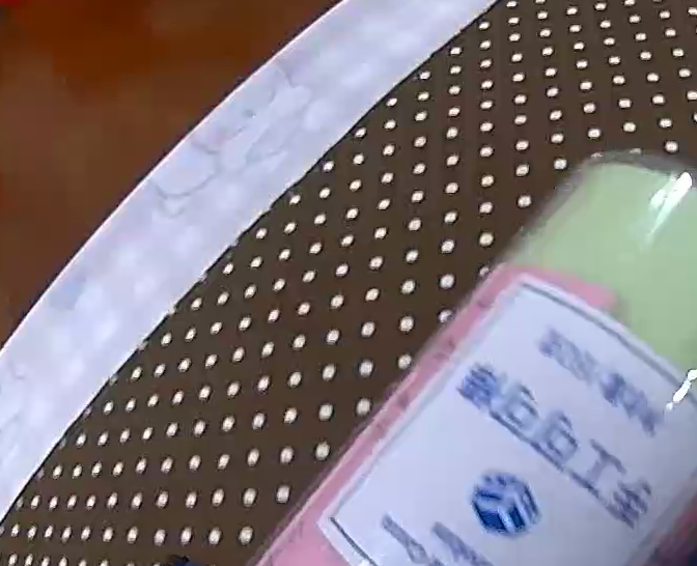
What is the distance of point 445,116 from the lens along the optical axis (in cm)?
21.9

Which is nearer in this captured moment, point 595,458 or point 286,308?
point 595,458

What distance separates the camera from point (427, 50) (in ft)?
0.795

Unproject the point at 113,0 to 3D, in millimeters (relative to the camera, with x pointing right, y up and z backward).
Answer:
(-190, 227, -448)

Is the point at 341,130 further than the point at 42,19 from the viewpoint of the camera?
No

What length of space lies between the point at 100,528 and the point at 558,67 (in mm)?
226

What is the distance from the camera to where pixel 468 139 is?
0.209m

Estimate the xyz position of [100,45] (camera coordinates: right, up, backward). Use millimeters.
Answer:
(-177, 171, -406)

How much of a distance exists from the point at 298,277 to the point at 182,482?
0.250 ft

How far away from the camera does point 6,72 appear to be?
1.632 feet

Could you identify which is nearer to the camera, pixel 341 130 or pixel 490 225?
pixel 490 225

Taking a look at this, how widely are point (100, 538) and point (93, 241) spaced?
0.137m

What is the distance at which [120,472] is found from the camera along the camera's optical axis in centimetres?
20.6

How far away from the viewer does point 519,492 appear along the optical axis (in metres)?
0.085

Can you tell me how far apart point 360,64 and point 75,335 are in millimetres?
161

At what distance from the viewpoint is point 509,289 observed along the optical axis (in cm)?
10.4

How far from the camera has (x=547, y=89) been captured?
20.7 centimetres
